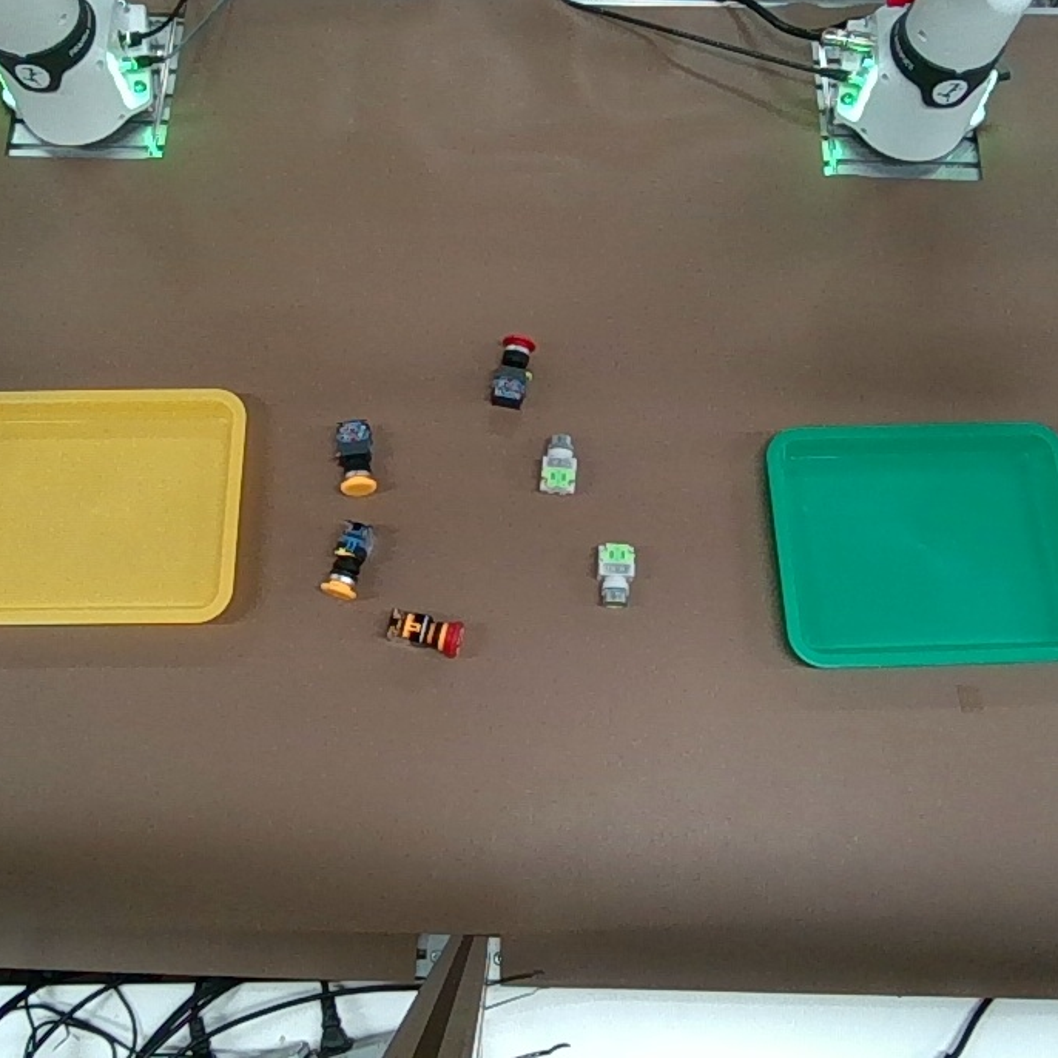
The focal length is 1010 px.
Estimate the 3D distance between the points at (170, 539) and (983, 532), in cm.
88.7
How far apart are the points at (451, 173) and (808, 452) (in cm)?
54.3
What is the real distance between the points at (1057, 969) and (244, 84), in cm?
134.1
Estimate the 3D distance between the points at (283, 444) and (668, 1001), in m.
0.695
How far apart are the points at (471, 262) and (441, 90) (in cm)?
24.8
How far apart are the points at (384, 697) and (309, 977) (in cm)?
27.0
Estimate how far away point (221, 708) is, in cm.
103.9
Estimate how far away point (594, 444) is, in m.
1.133
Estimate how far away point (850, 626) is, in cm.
106.1
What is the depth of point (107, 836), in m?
0.996
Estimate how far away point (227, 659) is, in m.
1.055
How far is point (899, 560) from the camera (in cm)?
108.4
